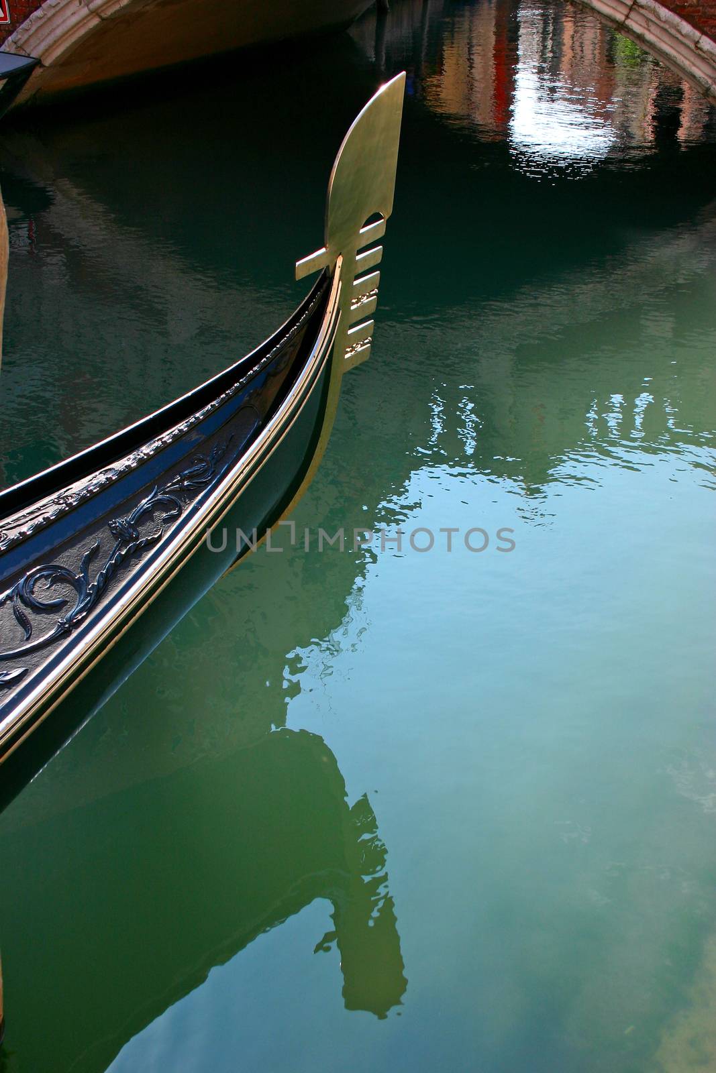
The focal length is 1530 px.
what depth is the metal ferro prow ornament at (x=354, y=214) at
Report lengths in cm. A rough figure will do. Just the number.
388

